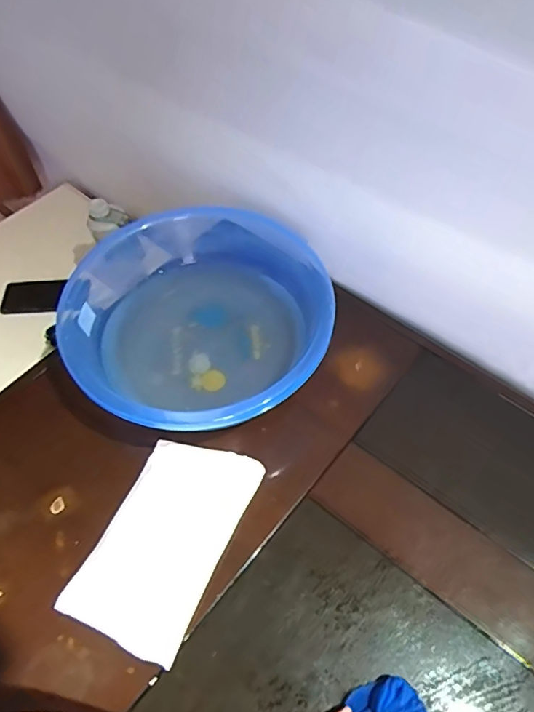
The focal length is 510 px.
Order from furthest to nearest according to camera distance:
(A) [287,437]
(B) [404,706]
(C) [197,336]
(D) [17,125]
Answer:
(D) [17,125]
(C) [197,336]
(A) [287,437]
(B) [404,706]

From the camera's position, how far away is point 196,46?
1.083 m

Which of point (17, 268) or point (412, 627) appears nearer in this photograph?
point (412, 627)

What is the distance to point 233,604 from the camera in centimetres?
52.5

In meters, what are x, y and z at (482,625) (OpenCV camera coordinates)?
(0.224, 0.279, 0.504)

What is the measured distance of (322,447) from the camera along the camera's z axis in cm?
61.8

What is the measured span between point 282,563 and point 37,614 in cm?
25.9

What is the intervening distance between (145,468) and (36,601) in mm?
173

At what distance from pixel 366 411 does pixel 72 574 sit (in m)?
0.388

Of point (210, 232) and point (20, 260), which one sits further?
point (20, 260)

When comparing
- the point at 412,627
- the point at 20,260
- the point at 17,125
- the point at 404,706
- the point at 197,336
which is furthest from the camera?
the point at 20,260

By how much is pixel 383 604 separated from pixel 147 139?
1182mm

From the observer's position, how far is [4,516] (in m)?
0.589

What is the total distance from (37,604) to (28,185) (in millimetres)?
1115

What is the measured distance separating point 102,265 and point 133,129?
705mm

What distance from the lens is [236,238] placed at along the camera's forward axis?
0.677m

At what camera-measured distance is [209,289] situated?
72.7 centimetres

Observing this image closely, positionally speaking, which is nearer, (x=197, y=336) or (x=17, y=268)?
(x=197, y=336)

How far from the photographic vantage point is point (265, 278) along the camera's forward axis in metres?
0.674

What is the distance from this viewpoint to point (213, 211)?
672 millimetres

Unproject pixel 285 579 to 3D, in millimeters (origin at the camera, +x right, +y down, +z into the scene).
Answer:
(20, 240, 534)

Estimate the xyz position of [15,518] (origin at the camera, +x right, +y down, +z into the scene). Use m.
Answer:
(-0.286, 0.186, 0.586)

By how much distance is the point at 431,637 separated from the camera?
0.501 meters
